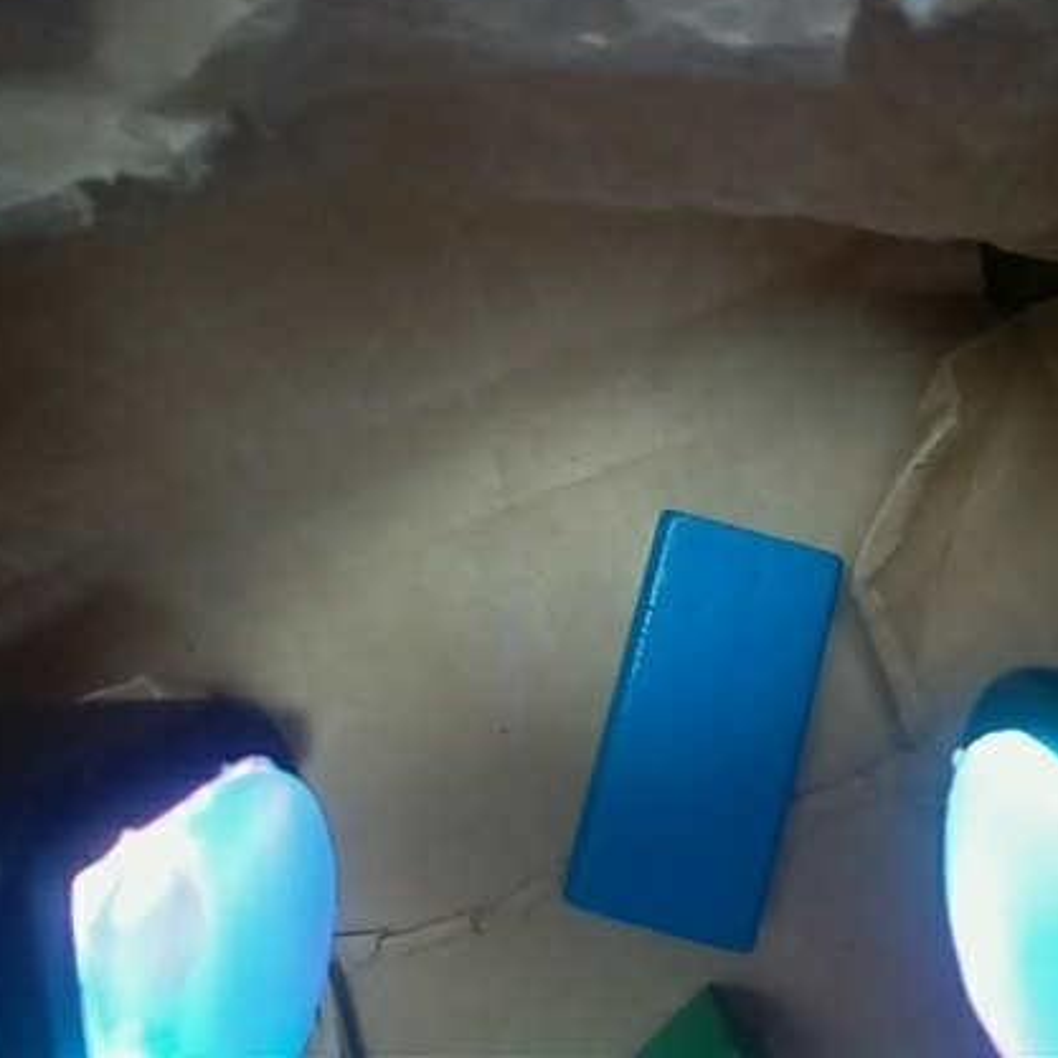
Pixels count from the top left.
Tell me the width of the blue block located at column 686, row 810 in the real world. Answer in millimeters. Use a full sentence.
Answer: The span of the blue block located at column 686, row 810 from edge to edge is 30 mm.
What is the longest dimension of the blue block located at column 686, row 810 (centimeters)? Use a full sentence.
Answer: The actual length of the blue block located at column 686, row 810 is close to 6.2 cm.
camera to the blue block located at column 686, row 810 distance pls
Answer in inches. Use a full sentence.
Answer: The depth of the blue block located at column 686, row 810 is 4.9 in.
